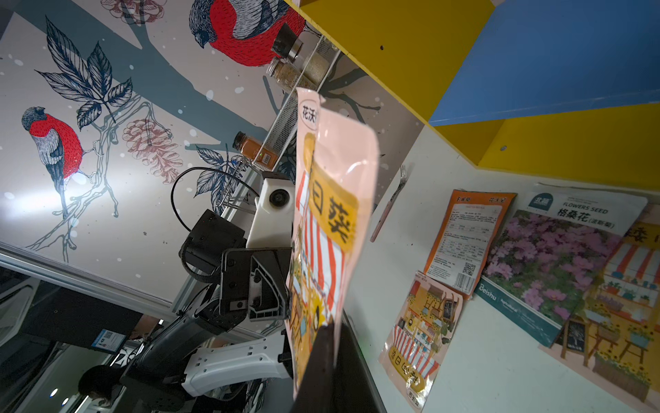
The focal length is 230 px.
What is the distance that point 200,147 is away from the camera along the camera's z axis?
63.3cm

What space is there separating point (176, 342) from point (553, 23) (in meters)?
0.635

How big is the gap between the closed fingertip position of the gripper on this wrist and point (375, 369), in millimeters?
418

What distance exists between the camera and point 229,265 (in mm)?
236

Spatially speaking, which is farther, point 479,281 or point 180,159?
point 180,159

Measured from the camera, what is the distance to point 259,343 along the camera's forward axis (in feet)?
1.483

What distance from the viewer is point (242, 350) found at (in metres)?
0.442

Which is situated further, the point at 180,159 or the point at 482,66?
the point at 180,159

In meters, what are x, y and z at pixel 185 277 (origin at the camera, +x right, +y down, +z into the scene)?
(-0.433, 0.205, 0.690)

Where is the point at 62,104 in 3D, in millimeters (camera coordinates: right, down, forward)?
(-634, -218, 545)

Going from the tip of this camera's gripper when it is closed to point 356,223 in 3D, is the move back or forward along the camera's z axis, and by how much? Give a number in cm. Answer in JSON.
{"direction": "back", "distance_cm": 2.6}

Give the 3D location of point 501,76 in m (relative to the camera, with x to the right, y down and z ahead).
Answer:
(0.214, -0.149, 0.290)

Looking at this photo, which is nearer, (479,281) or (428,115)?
(479,281)

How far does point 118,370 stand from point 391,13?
26.66 inches

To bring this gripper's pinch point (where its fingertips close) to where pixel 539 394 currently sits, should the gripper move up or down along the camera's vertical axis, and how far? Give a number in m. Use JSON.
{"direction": "down", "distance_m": 0.132}

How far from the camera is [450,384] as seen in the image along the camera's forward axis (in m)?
0.312

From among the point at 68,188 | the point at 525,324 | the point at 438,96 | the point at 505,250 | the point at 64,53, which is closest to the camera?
the point at 525,324

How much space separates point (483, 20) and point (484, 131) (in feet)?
0.540

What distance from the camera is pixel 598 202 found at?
0.856ft

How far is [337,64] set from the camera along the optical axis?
0.661m

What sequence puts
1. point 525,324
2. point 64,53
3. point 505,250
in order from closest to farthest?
point 525,324, point 505,250, point 64,53

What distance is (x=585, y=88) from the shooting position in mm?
196

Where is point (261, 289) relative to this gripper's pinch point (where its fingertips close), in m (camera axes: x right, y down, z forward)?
(-0.071, 0.030, 0.139)

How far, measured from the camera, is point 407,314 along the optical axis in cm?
42.3

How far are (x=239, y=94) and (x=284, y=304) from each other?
0.603 meters

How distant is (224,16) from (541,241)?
772 millimetres

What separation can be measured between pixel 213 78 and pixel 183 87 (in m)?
0.077
